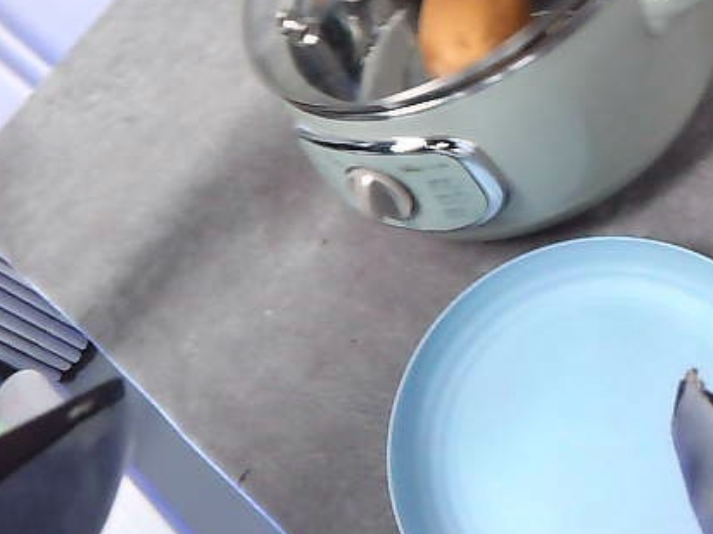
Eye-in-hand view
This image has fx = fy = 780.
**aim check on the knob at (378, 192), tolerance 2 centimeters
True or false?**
false

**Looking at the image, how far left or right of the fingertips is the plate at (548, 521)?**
6.7 centimeters right.

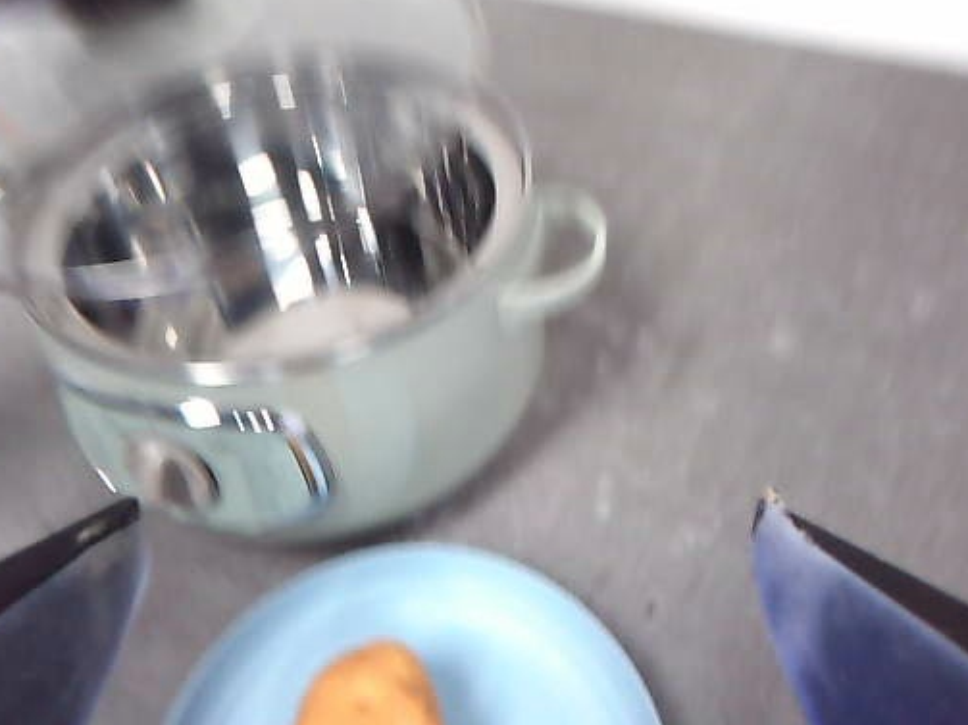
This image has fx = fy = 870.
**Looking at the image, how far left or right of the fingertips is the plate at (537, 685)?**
3.7 centimeters right.

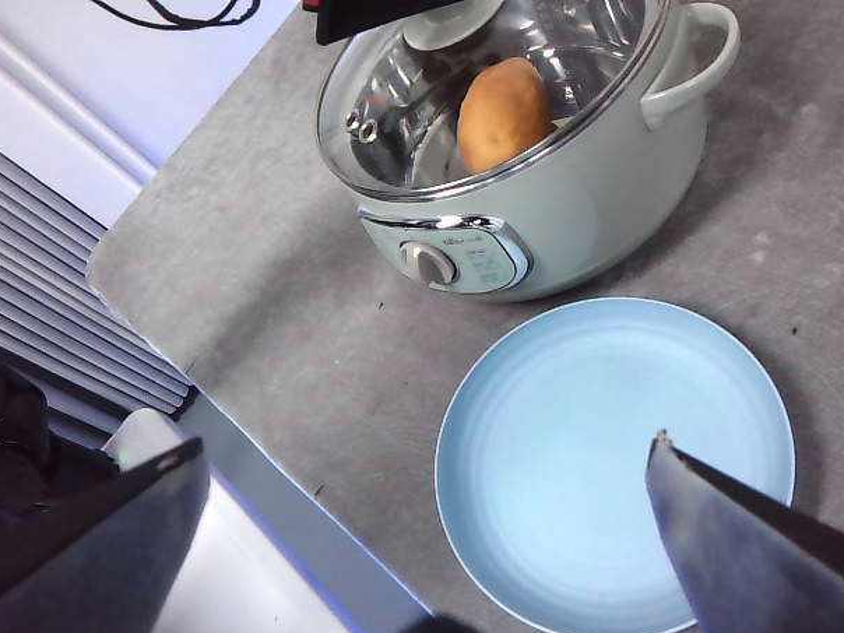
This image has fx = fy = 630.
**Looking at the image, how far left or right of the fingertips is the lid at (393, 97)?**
2.6 centimeters left.

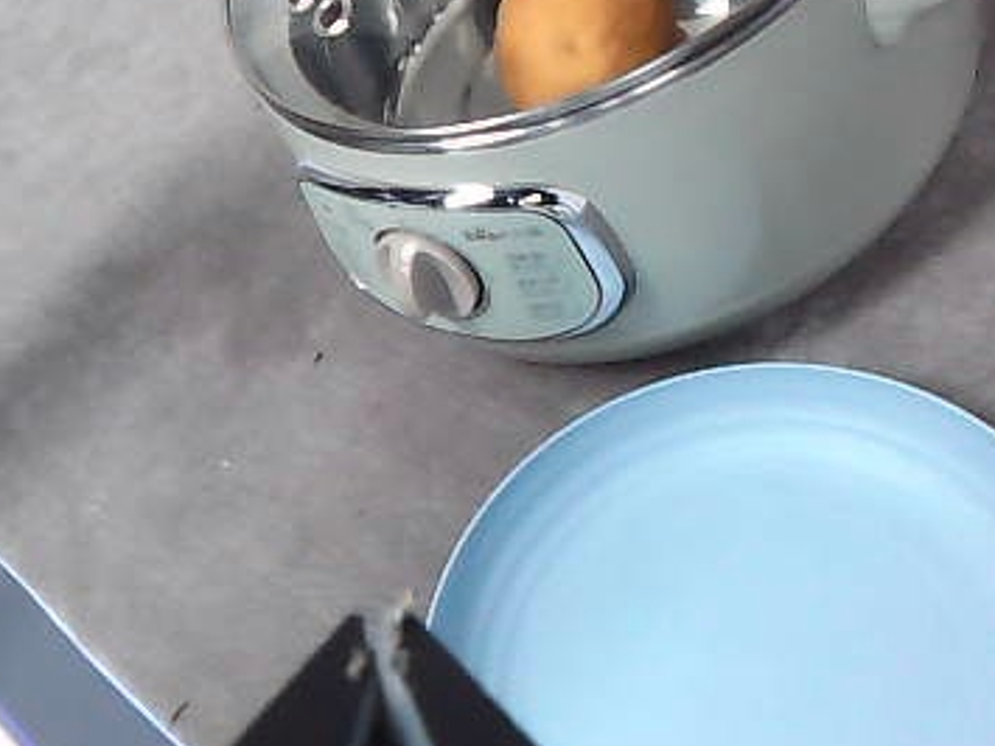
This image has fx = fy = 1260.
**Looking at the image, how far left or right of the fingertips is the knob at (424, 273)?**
1.5 centimeters right.

